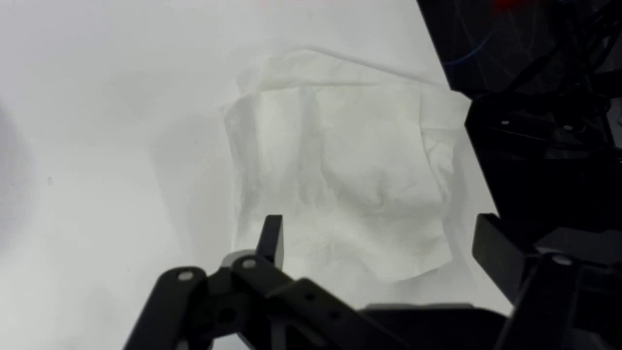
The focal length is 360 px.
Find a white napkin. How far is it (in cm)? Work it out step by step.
Pixel: (344, 130)
Edge pixels: (326, 281), (353, 63)
Size in pixels = sqrt((353 - 326)^2 + (281 - 63)^2) = 220 px
True size ≈ 12.5 cm
Distance = focal length * true size / size in pixels = 360 * 12.5 / 220 = 20.5 cm
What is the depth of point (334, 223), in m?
0.20
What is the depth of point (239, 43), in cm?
19.0
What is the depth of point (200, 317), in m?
0.11
